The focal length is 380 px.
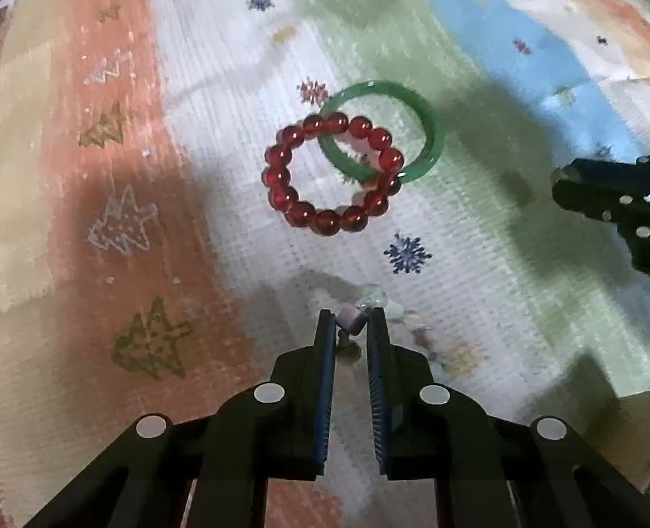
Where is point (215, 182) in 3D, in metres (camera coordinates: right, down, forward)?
(-0.059, -0.043, 0.193)

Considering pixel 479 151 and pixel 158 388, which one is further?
pixel 479 151

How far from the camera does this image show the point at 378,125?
215mm

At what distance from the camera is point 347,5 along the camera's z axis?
25.6 centimetres

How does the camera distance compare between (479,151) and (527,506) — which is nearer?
(527,506)

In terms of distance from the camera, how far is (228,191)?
0.631 feet

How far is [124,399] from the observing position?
153 mm

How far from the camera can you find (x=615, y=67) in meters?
0.264

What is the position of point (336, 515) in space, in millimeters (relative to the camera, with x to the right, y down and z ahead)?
(3, 110, 140)

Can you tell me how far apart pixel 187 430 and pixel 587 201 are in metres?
0.198

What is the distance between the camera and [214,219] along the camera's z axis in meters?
0.187

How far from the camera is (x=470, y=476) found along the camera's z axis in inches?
2.24

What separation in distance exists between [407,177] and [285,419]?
16.0cm

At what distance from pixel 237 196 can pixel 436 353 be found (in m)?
0.127

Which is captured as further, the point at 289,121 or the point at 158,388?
the point at 289,121

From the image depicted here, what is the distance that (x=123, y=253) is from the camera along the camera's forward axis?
17.7 centimetres

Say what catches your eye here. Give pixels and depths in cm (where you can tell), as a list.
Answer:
- green bangle (433, 131)
- patterned cloth (220, 7): 24.7 cm
- red bead bracelet (331, 175)

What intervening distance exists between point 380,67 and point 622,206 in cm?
17.8
